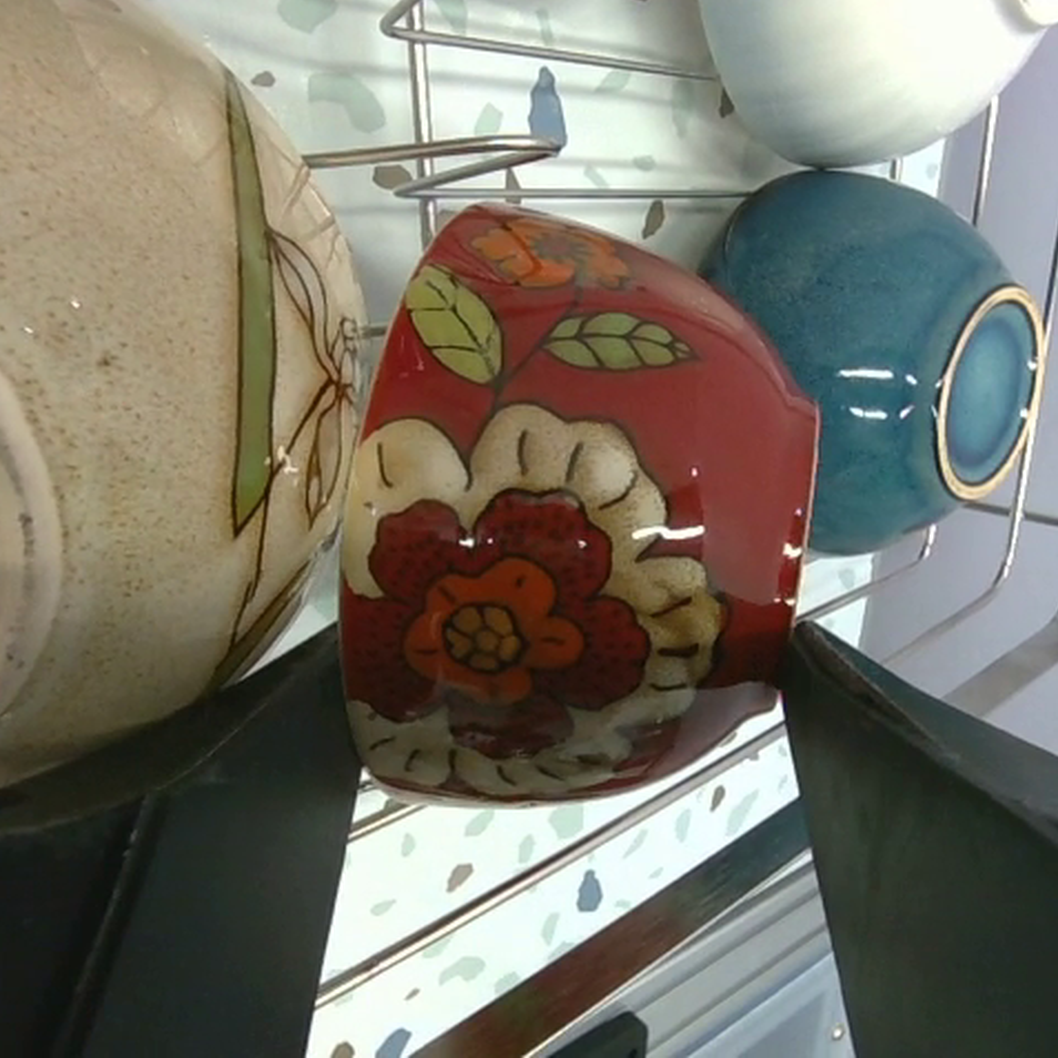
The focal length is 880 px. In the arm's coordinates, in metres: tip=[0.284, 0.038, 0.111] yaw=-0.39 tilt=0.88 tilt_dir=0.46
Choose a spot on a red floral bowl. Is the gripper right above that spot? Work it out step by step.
Red floral bowl: at (577, 504)
Going straight down, the gripper lands at: (574, 643)
Error right in the picture ≈ -0.017 m
Error up in the picture ≈ 0.030 m
Picture right, in the arm's axes = (cos(yaw), sin(yaw)) = (cos(-0.39), sin(-0.39)) = (0.925, -0.380)
Picture up, in the arm's axes = (-sin(yaw), cos(yaw)) = (0.380, 0.925)
Move = error right × picture right + error up × picture up = -0.017 × (0.925, -0.380) + 0.030 × (0.380, 0.925) = (-0.004, 0.034) m
Target = tip + move = (0.284, 0.038) + (-0.004, 0.034) = (0.280, 0.072) m
Distance to move = √((-0.004)² + 0.034²) = 0.034 m
Lined up (within 0.02 m)? 0.034 ≥ 0.02, so no
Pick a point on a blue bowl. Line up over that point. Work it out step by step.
Blue bowl: at (899, 320)
Going straight down, the gripper lands at: (574, 643)
Error right in the picture ≈ 0.121 m
Error up in the picture ≈ 0.053 m
Picture right, in the arm's axes = (cos(yaw), sin(yaw)) = (cos(-0.39), sin(-0.39)) = (0.925, -0.380)
Picture up, in the arm's axes = (-sin(yaw), cos(yaw)) = (0.380, 0.925)
Move = error right × picture right + error up × picture up = 0.121 × (0.925, -0.380) + 0.053 × (0.380, 0.925) = (0.132, 0.003) m
Target = tip + move = (0.284, 0.038) + (0.132, 0.003) = (0.416, 0.041) m
Distance to move = √(0.132² + 0.003²) = 0.132 m
Already lined up (within 0.02 m)? 0.132 ≥ 0.02, so no
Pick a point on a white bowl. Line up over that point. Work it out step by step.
White bowl: at (843, 80)
Going straight down, the gripper lands at: (574, 643)
Error right in the picture ≈ 0.118 m
Error up in the picture ≈ 0.112 m
Picture right, in the arm's axes = (cos(yaw), sin(yaw)) = (cos(-0.39), sin(-0.39)) = (0.925, -0.380)
Picture up, in the arm's axes = (-sin(yaw), cos(yaw)) = (0.380, 0.925)
Move = error right × picture right + error up × picture up = 0.118 × (0.925, -0.380) + 0.112 × (0.380, 0.925) = (0.152, 0.059) m
Target = tip + move = (0.284, 0.038) + (0.152, 0.059) = (0.436, 0.097) m
Distance to move = √(0.152² + 0.059²) = 0.163 m
Already lined up (within 0.02 m)? 0.163 ≥ 0.02, so no
